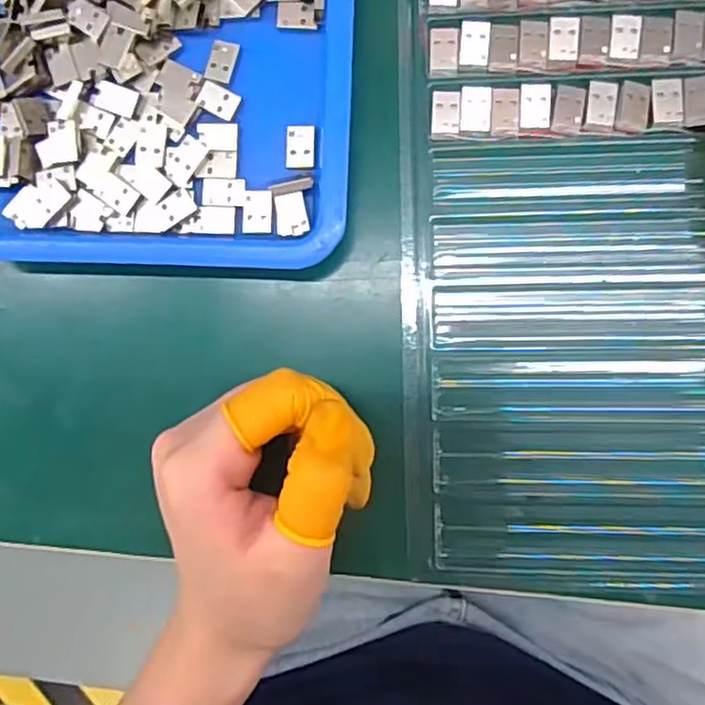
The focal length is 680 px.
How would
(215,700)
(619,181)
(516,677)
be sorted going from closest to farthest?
(215,700) < (619,181) < (516,677)

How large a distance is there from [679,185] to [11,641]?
1511 millimetres

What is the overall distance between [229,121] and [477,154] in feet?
0.350

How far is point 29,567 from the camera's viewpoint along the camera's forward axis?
1.424 meters

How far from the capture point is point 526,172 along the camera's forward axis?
27.9 cm

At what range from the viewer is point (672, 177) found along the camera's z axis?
271mm

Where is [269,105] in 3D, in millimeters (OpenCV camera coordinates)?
(-36, -107, 281)

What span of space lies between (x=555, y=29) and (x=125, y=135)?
0.613 ft

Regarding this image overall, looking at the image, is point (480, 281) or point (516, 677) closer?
point (480, 281)

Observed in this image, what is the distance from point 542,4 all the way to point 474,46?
0.112 ft

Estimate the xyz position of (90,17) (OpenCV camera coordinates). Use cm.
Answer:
(-11.2, -14.4, 27.5)

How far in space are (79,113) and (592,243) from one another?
0.744ft

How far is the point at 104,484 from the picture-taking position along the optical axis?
0.964 ft

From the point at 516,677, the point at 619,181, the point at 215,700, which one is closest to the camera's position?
the point at 215,700

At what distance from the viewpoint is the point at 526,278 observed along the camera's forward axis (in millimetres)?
286

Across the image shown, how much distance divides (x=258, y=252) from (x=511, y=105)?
0.121m

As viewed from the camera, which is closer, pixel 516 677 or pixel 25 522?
pixel 25 522

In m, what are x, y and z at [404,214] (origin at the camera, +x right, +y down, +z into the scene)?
(0.022, -0.059, 0.284)

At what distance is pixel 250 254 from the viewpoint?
0.276m

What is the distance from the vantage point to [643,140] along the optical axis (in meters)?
0.271

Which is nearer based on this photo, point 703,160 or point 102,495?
point 703,160

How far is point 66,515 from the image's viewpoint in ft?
0.976

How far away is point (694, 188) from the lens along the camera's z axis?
0.269 m
